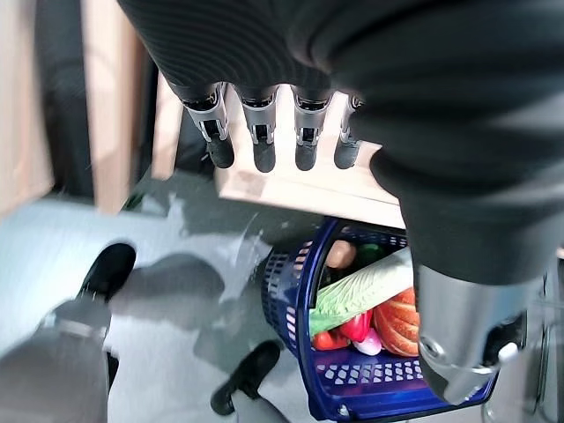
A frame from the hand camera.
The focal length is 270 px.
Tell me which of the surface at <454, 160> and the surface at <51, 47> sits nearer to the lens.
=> surface at <454, 160>
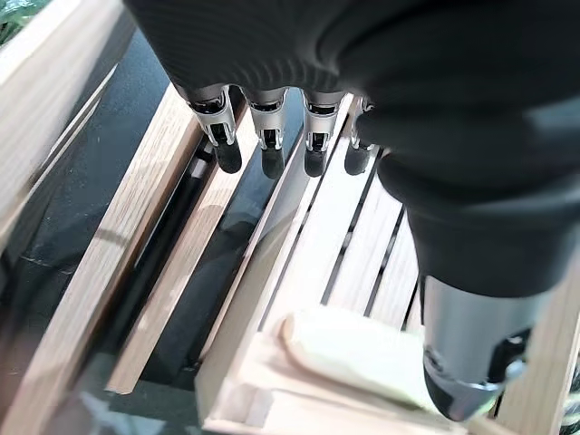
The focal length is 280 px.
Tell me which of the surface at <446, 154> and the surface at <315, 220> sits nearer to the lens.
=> surface at <446, 154>
